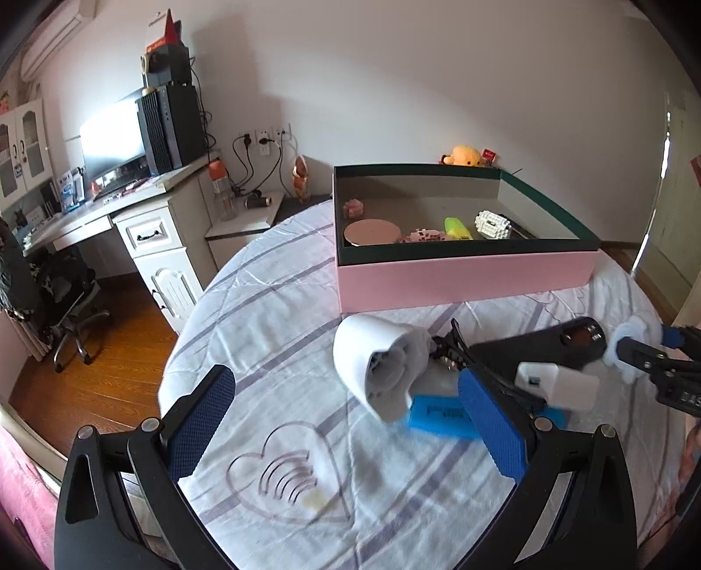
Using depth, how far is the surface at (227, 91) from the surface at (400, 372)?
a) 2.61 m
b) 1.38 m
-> b) 1.38 m
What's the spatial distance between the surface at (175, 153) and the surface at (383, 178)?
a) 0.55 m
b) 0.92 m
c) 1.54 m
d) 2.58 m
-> b) 0.92 m
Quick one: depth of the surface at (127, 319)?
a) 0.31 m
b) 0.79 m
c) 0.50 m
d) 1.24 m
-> d) 1.24 m
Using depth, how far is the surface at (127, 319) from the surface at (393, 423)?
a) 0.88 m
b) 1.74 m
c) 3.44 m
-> b) 1.74 m
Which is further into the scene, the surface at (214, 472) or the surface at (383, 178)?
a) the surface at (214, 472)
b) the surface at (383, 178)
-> b) the surface at (383, 178)
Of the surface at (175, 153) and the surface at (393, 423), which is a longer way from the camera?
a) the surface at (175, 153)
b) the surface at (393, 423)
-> a) the surface at (175, 153)
